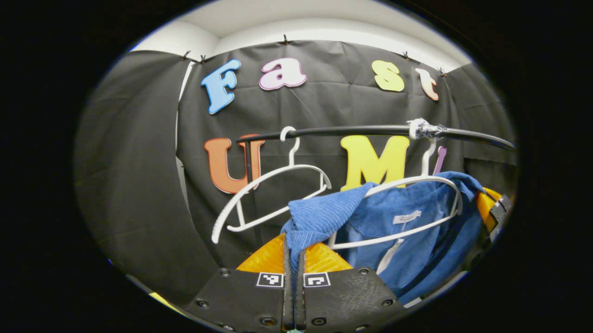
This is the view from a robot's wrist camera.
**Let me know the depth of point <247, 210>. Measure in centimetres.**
63.8 centimetres.

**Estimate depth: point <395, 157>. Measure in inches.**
22.1 inches.

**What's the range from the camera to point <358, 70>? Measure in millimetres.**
492 millimetres.

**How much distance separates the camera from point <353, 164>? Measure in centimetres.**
58.0 centimetres.

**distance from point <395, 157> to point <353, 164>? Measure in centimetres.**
21.8 centimetres.

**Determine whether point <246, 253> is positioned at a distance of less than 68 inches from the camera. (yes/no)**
Yes.

